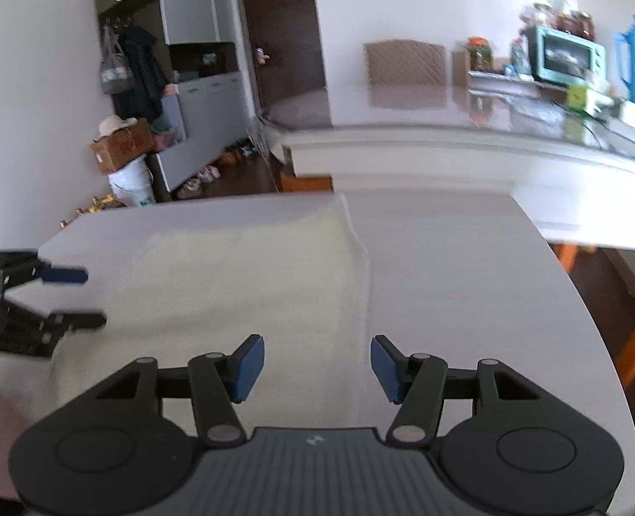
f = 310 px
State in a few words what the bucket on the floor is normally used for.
Holding or carrying liquids or other items

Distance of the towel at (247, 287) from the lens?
Looking through the camera, the towel at (247, 287) is about 26.6 cm away.

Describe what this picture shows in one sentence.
A black gripper with blue-tipped fingers faces a pale table with a cream cloth spread on it, with a glossy counter, a teal oven, cabinets and a dark door in the room behind.

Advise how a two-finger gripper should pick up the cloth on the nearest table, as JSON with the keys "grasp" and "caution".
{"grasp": "pinch a corner or edge of the cloth between the fingertips and lift slowly", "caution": "avoid pressing the fingertips hard into the tabletop"}

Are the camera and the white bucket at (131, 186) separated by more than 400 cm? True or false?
false

